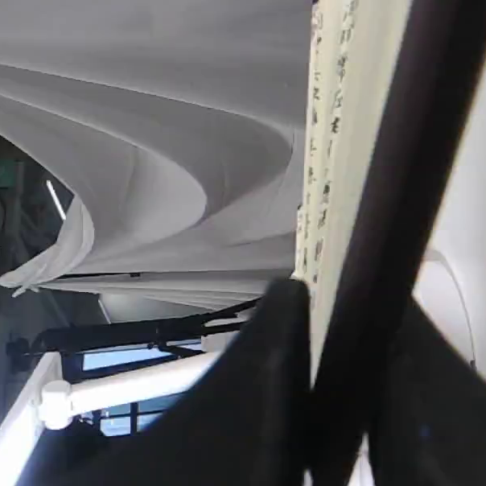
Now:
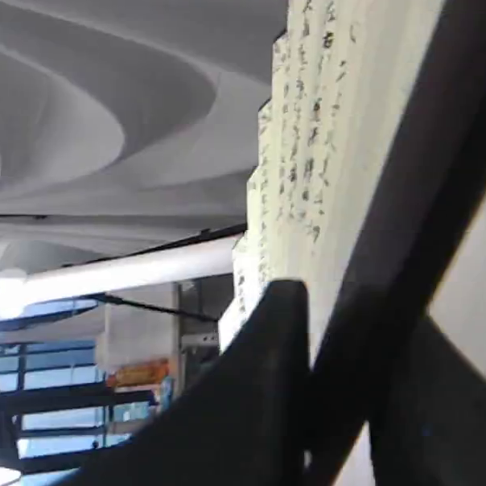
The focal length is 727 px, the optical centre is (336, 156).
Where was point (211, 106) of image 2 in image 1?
[288, 162]
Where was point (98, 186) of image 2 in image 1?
[186, 244]
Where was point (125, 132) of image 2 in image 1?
[207, 192]
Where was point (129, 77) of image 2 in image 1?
[208, 141]
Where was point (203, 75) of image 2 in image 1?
[278, 134]
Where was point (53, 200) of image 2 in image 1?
[145, 259]
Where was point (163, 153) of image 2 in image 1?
[245, 210]
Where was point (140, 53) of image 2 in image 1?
[217, 118]
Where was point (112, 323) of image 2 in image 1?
hidden
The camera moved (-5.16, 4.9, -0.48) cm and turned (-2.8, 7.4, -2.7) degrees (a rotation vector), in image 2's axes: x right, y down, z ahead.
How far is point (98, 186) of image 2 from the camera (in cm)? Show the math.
Match in image 1: (186, 244)
Lens distortion: small
Without the rotation = (186, 244) rotated by (2.8, -7.4, 2.7) degrees = (82, 201)
Parallax in x = 82 − 98 = -16 px
Pixels from centre = 82 − 336 = -254 px
Depth = (focal length × move right − pixels from centre × move ahead) / parallax = (727 × (-5.16) − (-254) × (-0.48)) / (-16) = (-3751.32 − 121.92) / (-16) = -3873.24 / (-16) = 242.1 cm
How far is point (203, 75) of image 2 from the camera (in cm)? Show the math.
Match in image 1: (278, 134)
Lens distortion: small
Without the rotation = (278, 134) rotated by (2.8, -7.4, 2.7) degrees = (184, 93)
Parallax in x = 184 − 203 = -19 px
Pixels from centre = 184 − 336 = -152 px
Depth = (focal length × move right − pixels from centre × move ahead) / parallax = (727 × (-5.16) − (-152) × (-0.48)) / (-19) = (-3751.32 − 72.96) / (-19) = -3824.28 / (-19) = 201.3 cm
